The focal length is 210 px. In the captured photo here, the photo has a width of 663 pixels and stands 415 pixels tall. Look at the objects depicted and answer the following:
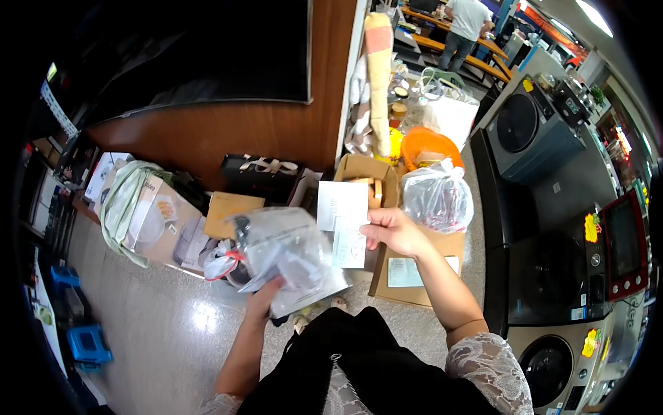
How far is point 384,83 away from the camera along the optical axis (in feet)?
1.158

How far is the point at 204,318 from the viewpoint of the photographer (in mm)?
1137

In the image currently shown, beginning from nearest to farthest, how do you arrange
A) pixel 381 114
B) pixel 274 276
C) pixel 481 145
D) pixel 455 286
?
pixel 455 286 → pixel 274 276 → pixel 381 114 → pixel 481 145

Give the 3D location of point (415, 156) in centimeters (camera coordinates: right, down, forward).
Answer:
(32.4, -19.8, 76.8)

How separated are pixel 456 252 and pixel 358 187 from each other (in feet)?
1.438

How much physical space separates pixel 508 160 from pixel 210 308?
250.5cm

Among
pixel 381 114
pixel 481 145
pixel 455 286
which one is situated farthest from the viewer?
pixel 481 145

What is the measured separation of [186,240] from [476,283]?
6.001 feet

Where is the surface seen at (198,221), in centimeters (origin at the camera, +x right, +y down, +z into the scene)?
(-54.8, 5.4, 74.9)

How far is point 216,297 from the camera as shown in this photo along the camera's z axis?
0.634m

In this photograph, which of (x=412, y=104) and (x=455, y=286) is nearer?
(x=455, y=286)

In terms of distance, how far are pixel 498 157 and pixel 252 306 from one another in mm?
1945

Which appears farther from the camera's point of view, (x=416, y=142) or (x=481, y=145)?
(x=481, y=145)

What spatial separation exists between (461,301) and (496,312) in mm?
1246

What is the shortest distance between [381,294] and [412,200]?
260 millimetres

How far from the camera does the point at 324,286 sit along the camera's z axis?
1.209 ft

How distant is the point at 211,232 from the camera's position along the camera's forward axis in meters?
0.700

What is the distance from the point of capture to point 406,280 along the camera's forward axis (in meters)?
0.522

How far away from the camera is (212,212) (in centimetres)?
70.6

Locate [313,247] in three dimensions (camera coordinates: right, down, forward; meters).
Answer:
(-0.033, 0.071, 0.376)

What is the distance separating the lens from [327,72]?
36.7cm

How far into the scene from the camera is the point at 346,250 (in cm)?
33.2
